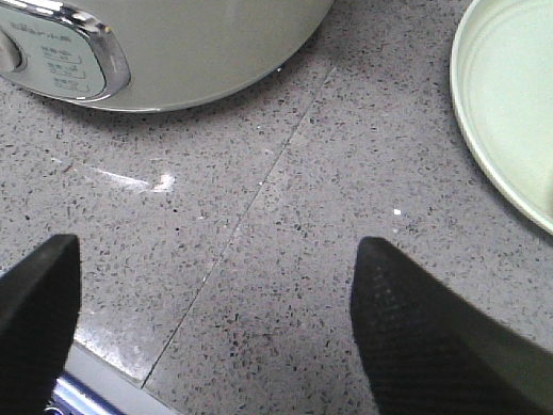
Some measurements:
Prompt: How far does the hand have to reach forward to get level with the white plate at <506, 52> (cm)? Tell me briefly.
Response: 23.4cm or so.

Prompt: In the tool frame, where vertically is the white plate at <506, 52> compared with the gripper's line of pointing (cm)? Tell me briefly.
Response: About 0.2cm up.

Prompt: Which direction and how far sideways to align the fingertips with the white plate at <506, 52> (cm)? Tell me briefly.
Response: Around 18.3cm right.

